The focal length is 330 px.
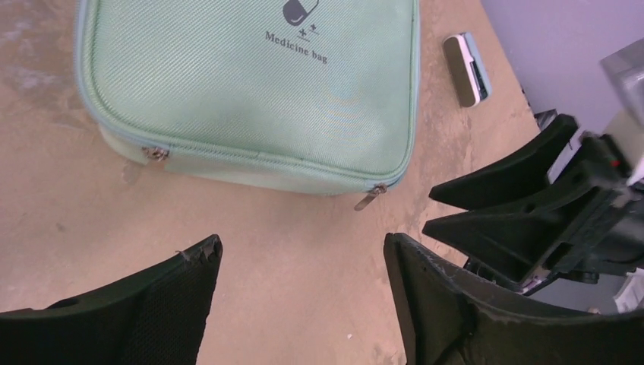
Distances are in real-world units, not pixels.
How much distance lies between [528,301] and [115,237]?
0.911ft

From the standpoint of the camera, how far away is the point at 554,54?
569 millimetres

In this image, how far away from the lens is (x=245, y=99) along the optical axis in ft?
0.719

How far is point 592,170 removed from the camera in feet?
0.612

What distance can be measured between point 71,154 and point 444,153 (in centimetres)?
42.5

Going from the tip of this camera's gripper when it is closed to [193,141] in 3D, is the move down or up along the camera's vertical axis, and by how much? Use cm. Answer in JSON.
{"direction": "up", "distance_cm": 5.3}

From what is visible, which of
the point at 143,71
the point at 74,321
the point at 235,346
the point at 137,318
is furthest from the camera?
the point at 235,346

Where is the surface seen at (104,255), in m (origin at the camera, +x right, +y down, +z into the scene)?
(-0.171, 0.053, 0.249)

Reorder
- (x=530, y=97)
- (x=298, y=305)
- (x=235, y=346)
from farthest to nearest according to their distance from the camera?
(x=530, y=97) → (x=298, y=305) → (x=235, y=346)

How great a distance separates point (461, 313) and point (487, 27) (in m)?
0.598

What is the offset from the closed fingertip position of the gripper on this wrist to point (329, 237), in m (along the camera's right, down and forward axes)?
(0.011, 0.032, 0.209)

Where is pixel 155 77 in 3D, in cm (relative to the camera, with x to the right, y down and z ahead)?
(-10.3, -6.5, 19.4)

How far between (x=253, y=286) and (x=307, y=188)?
0.108m

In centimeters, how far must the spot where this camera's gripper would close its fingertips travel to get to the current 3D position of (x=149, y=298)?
7.3

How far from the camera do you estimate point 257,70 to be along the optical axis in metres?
0.224

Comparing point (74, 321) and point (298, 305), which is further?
point (298, 305)

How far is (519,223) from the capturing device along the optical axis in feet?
0.734

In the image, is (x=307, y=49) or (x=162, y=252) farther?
(x=162, y=252)

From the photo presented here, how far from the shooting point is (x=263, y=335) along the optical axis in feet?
1.024

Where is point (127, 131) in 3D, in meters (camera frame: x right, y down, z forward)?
(-0.115, -0.031, 0.186)

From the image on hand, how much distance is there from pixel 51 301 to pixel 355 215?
10.86 inches

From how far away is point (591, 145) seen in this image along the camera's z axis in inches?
8.33

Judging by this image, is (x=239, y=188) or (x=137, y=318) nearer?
(x=137, y=318)

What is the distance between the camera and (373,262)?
1.269 ft

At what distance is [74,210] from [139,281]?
0.202 m

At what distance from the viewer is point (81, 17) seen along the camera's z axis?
0.579 feet

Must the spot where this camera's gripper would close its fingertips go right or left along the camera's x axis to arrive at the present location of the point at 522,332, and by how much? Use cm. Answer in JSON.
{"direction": "right", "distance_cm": 4.2}
